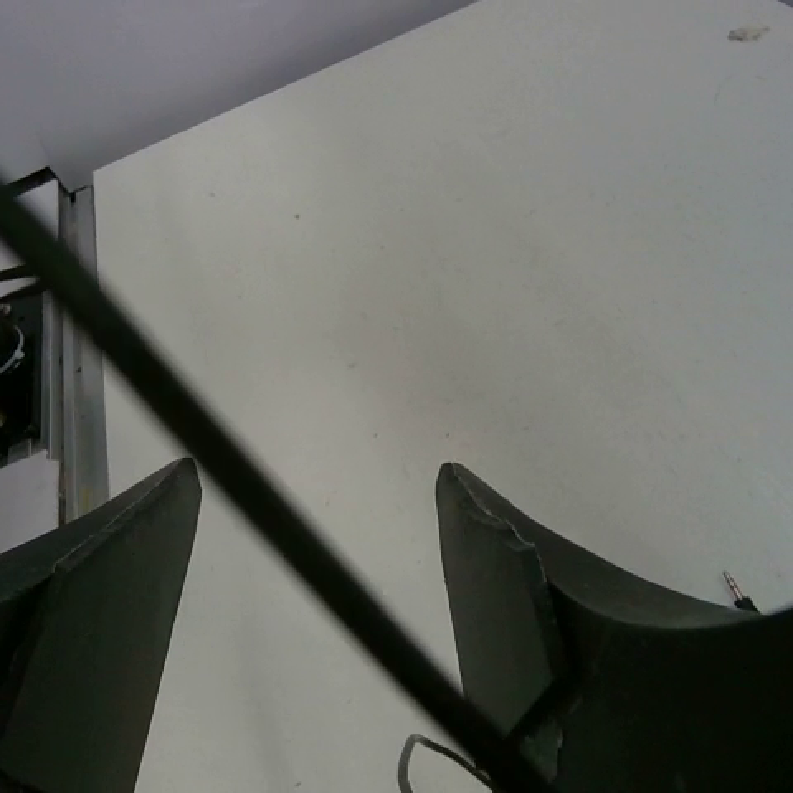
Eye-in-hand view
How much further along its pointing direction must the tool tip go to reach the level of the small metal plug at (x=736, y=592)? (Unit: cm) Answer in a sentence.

Projected onto the approach axis, the distance from the fingertips to the small metal plug at (x=736, y=592) comes to 5.3 cm.

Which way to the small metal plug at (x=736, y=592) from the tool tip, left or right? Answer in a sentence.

In the photo, the small metal plug at (x=736, y=592) is found to the right of the gripper.

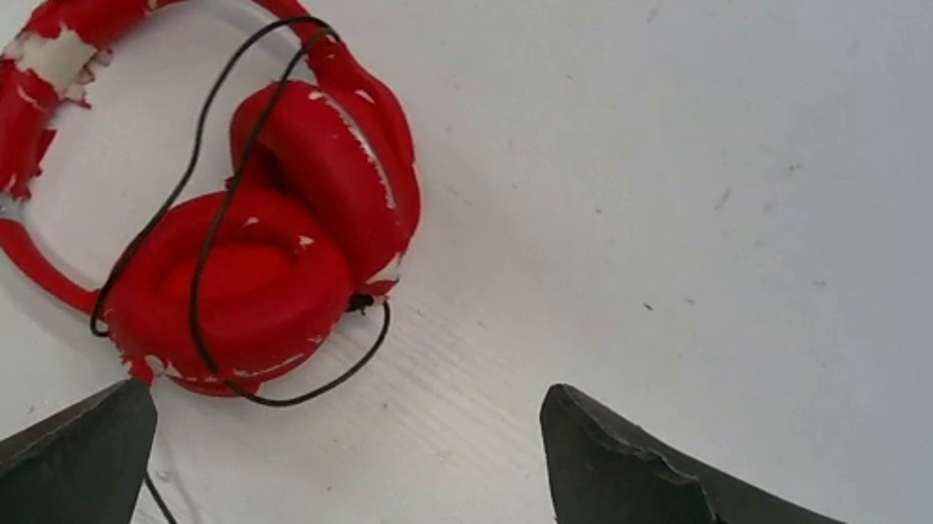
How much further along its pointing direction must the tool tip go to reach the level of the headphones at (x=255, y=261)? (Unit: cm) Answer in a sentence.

Projected onto the approach axis, the distance from the fingertips to the headphones at (x=255, y=261) comes to 11.0 cm.

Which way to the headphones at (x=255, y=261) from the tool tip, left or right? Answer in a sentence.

In the photo, the headphones at (x=255, y=261) is found to the left of the gripper.

